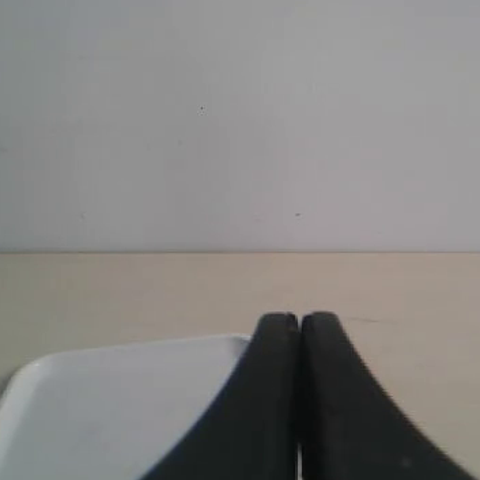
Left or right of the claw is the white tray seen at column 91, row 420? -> Hmm, left.
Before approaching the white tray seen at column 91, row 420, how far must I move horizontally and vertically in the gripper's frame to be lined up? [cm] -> Go 14.2 centimeters left and 26.0 centimeters down.
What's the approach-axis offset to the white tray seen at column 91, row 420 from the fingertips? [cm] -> Roughly 29.3 centimeters ahead of the tips.
